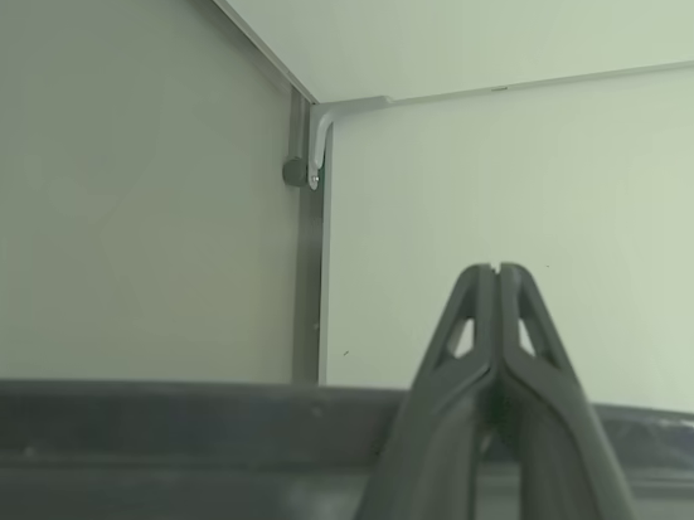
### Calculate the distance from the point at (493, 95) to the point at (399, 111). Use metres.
0.176 meters

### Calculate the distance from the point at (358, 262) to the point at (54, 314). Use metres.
0.445 meters

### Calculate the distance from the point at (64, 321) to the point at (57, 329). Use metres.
0.014 meters

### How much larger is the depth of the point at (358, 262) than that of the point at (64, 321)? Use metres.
0.248 meters

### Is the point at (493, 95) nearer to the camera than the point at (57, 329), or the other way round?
the point at (57, 329)

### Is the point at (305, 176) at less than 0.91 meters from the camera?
no

